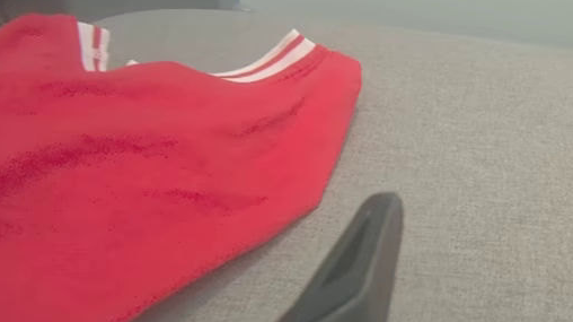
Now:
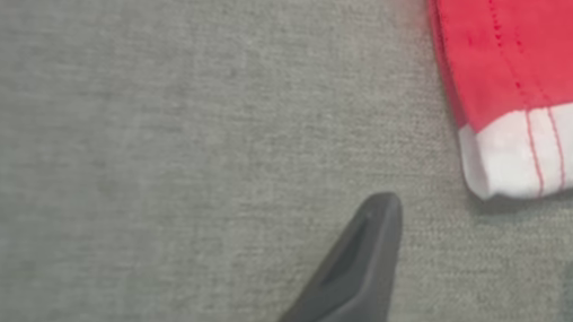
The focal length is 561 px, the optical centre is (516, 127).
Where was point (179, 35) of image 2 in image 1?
out of view
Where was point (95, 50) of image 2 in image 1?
out of view
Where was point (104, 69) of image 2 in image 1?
out of view
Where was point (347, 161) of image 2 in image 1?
out of view
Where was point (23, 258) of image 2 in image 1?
out of view
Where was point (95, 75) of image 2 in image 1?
out of view
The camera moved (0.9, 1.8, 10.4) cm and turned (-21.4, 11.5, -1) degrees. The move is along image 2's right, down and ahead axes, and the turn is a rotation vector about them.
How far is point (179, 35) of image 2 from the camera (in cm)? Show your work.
In image 1: out of view, so can't triangulate
Depth by eye ≈ 12.0 cm
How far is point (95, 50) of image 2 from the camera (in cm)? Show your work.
In image 1: out of view, so can't triangulate
Depth by eye ≈ 11.2 cm
